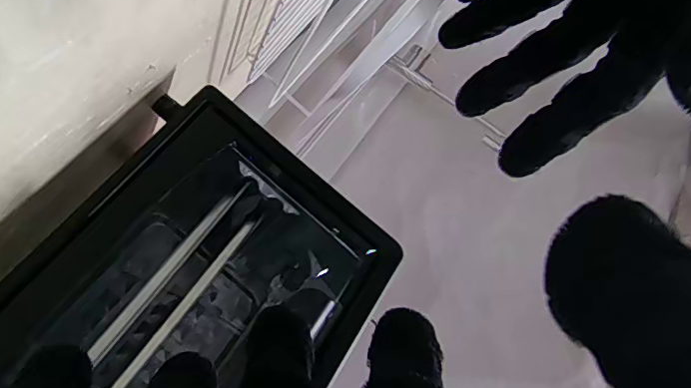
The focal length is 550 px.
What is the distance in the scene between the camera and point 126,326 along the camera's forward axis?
0.291m

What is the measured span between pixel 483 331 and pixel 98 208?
564 millimetres

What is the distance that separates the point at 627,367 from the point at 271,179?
296 mm

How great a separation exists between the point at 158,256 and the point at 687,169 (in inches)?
36.96

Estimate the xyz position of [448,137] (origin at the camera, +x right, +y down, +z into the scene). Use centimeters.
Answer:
(14.7, -8.5, 82.3)

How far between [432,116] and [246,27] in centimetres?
45.4

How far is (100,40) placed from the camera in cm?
21.0

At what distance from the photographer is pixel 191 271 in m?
0.315

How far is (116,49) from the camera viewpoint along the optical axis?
0.755ft

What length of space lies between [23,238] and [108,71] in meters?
0.138

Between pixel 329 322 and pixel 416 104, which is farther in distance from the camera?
pixel 416 104

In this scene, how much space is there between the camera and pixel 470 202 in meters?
0.798

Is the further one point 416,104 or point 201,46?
point 416,104

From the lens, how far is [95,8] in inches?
7.36

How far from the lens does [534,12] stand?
0.892 ft

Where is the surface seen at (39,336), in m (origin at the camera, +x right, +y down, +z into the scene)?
(-0.157, 0.074, 0.266)

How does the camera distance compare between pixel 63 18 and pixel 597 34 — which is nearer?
pixel 63 18

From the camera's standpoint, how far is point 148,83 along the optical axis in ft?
1.010

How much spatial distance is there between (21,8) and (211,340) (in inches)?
8.43

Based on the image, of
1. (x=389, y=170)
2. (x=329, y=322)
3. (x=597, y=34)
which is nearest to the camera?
(x=597, y=34)

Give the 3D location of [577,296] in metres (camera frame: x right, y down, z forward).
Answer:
(0.029, 0.013, 0.075)

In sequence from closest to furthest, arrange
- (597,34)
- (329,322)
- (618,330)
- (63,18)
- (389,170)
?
(618,330), (63,18), (597,34), (329,322), (389,170)

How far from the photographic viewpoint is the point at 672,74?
184 mm
